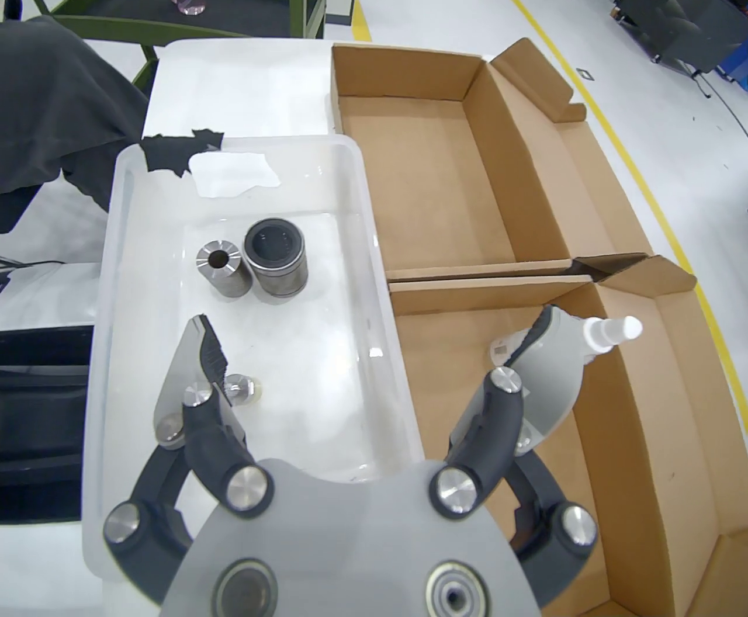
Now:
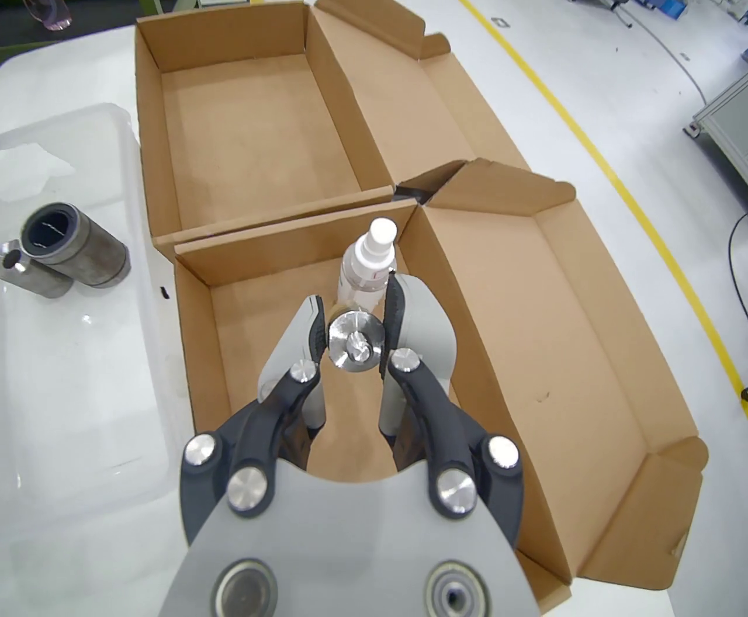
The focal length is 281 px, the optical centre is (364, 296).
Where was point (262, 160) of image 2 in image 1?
[425, 201]
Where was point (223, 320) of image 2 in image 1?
hidden
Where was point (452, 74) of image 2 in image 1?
[585, 143]
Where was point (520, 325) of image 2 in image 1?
[658, 409]
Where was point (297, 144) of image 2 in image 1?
[456, 190]
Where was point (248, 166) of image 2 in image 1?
[412, 204]
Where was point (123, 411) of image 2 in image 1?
[290, 421]
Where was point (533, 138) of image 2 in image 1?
hidden
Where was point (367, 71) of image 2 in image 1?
[535, 137]
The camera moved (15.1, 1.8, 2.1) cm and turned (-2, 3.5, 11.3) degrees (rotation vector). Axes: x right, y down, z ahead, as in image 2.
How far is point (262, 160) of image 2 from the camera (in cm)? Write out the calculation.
Same point in image 1: (425, 201)
Lens distortion: small
With the camera's turn undone = (425, 201) rotated by (2, -3.5, -11.3) degrees = (387, 182)
Shift in x = 387 - 262 = 125 px
Pixels from centre = 387 - 364 = 23 px
Depth = (focal length * move right - pixels from centre * move ahead) / shift = (281 * 15.1 - 23 * 2.1) / 125 = (4243.1 - 48.3) / 125 = 4194.8 / 125 = 33.6 cm
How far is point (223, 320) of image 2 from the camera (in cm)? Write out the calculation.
Same point in image 1: hidden, so can't triangulate
Depth ≈ 26.8 cm
